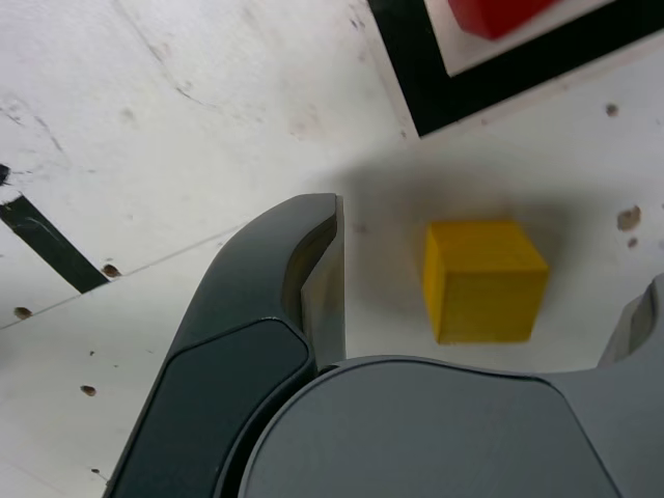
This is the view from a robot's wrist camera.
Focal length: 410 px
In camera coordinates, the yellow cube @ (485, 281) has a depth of 15.4 cm.
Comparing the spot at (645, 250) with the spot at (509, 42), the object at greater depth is the spot at (645, 250).
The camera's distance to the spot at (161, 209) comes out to 18.4 cm.
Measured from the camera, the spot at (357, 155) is 16.9 cm away.
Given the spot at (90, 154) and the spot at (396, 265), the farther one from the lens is the spot at (396, 265).
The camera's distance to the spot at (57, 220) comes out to 18.8 cm.
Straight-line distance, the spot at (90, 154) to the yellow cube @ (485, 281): 17.0 cm.
